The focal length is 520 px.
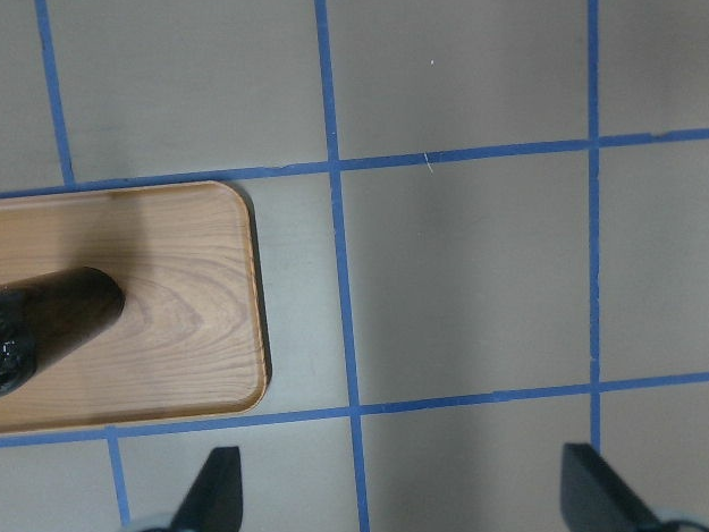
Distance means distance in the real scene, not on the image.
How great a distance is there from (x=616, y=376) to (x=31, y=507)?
23.84 inches

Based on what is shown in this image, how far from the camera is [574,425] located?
52.8 centimetres

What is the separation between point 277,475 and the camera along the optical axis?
1.743 feet

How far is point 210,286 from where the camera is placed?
0.498 meters

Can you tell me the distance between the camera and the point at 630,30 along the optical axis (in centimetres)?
47.0

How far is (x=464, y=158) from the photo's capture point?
0.486 meters

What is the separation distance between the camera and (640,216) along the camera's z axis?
497 millimetres

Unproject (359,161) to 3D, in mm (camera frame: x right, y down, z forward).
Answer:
(4, -96, 485)

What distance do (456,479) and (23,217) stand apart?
1.607 feet

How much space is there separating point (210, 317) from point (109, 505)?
22.6 cm

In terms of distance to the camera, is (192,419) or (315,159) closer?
(315,159)

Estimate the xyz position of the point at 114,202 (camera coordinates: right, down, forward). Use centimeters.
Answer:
(-22.2, -5.9, 48.5)

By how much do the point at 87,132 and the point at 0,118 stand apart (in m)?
0.078

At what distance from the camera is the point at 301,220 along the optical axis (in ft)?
1.615

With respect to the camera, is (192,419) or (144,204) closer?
(144,204)

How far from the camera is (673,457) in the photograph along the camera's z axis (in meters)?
0.536

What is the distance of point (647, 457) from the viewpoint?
0.535 meters

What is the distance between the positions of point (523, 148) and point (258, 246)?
0.865 feet

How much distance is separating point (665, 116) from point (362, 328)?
1.133 feet

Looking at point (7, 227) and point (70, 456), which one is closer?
point (7, 227)

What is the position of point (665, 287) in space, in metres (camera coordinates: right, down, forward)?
(0.303, 0.021, 0.508)
